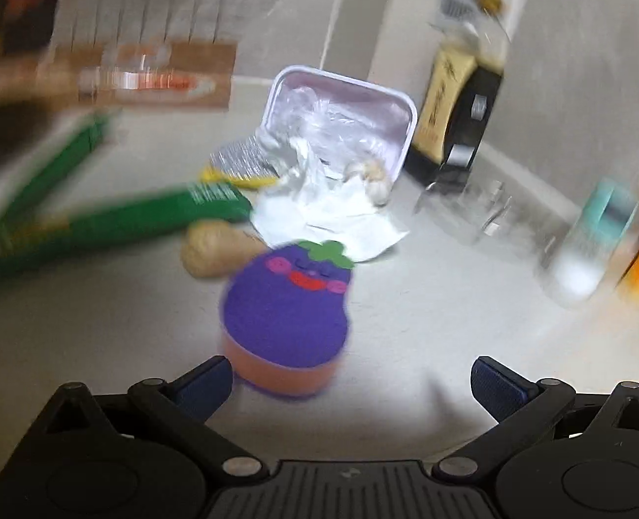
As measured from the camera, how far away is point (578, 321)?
291mm

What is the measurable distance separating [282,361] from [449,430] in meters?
0.104

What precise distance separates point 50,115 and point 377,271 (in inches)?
22.72

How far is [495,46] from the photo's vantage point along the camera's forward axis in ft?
1.150

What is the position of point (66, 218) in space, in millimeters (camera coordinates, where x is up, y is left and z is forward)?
(33, 196, 236)

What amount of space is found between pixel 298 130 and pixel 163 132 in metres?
0.211

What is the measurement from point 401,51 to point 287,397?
414 millimetres

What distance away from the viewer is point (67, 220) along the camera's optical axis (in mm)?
234

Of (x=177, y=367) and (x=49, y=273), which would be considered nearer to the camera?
(x=177, y=367)

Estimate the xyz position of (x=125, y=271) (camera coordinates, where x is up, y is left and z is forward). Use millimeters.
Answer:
(-7, 141, 242)

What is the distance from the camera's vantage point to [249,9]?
0.478 m

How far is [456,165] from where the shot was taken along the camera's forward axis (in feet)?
1.373

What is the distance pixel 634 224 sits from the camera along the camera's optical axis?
0.308 m

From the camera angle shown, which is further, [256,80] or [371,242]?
[256,80]

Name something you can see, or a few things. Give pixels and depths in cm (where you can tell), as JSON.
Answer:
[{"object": "salt shaker", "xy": [587, 243], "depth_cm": 28.6}, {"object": "sauce bottle", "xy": [460, 110], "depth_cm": 37.7}, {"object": "pale plastic tray", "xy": [346, 105], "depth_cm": 40.1}, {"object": "wire trivet", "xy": [474, 210]}, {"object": "crumpled white tissue", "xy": [327, 210], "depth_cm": 31.1}, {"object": "purple eggplant-shaped sponge", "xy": [287, 312], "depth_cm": 18.8}]

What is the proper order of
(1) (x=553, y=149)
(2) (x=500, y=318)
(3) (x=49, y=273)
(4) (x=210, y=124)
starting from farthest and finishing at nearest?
(4) (x=210, y=124) > (1) (x=553, y=149) > (2) (x=500, y=318) > (3) (x=49, y=273)

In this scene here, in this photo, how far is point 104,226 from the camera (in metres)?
0.247

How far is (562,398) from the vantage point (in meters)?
0.072
